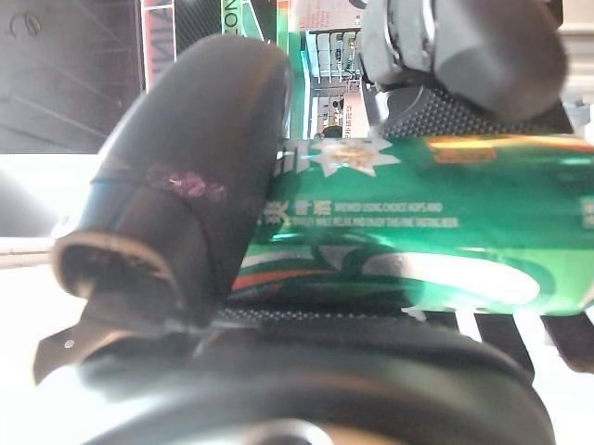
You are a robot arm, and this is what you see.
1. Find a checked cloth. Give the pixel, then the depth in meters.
I don't see any checked cloth in this image.
